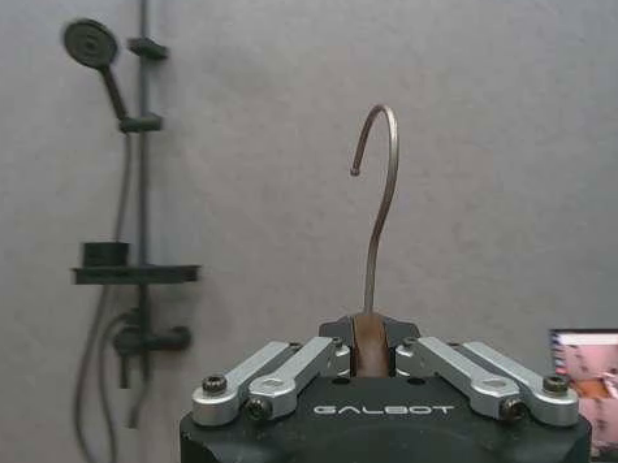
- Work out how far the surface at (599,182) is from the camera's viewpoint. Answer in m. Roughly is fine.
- about 1.04 metres
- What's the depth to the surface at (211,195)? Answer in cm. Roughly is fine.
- about 125 centimetres
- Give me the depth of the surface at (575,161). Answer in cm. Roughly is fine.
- about 105 centimetres
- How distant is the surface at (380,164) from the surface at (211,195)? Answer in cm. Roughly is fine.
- about 42 centimetres
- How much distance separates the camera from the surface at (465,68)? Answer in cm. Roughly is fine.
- about 111 centimetres
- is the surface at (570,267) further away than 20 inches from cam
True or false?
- true
